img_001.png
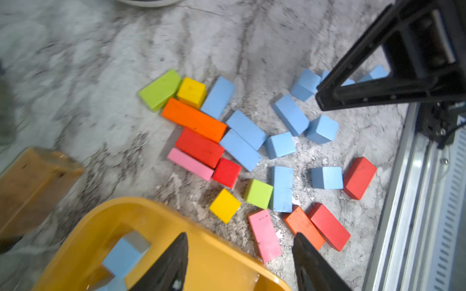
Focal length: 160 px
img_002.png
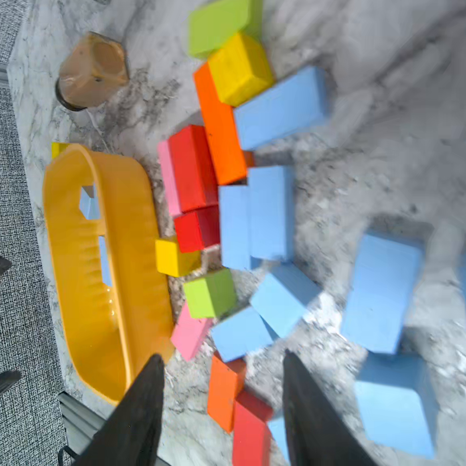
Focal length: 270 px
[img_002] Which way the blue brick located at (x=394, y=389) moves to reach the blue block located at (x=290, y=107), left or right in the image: left.
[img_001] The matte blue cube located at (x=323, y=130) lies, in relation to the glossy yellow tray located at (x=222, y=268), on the right side of it in the image.
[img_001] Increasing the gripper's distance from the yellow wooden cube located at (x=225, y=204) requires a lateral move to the right.
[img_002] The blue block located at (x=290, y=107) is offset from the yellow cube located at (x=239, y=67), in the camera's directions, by 31 mm right, 26 mm down and 5 mm back.
